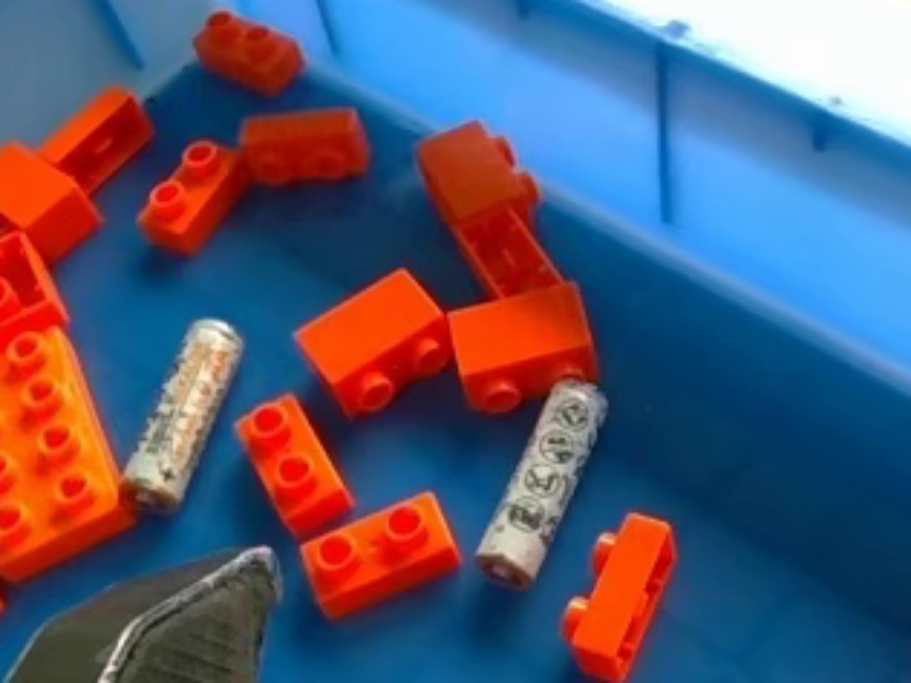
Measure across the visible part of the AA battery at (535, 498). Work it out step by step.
True size ≈ 4.7 cm
Edge pixels: (498, 579), (589, 383)
Apparent size = √((589 − 498)² + (579 − 383)²) = 216 px
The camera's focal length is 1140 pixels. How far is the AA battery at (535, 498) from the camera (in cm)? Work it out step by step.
Distance = focal length × true size ÷ apparent size = 1140 × 4.7 ÷ 216 = 24.8 cm
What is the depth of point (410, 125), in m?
0.303
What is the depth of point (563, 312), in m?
0.250
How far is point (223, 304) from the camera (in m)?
0.282
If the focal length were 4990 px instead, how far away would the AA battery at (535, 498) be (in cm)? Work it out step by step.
Distance = focal length × true size ÷ apparent size = 4990 × 4.7 ÷ 216 = 108.6 cm
